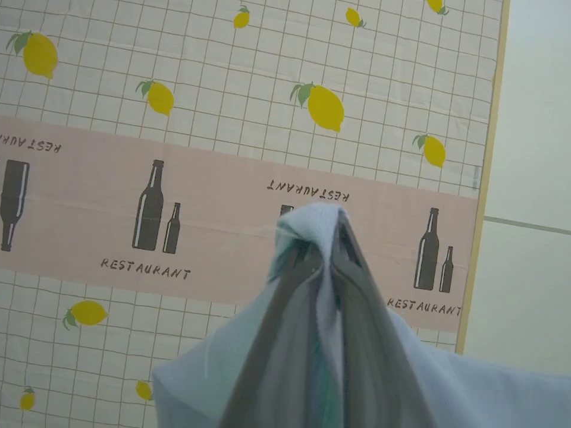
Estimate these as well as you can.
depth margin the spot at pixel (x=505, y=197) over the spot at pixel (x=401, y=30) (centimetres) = 16
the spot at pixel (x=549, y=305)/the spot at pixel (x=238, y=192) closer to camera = spot at pixel (x=238, y=192)
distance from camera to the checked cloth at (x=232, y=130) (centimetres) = 59
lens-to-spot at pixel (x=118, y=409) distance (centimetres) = 61
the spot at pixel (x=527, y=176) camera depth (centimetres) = 75
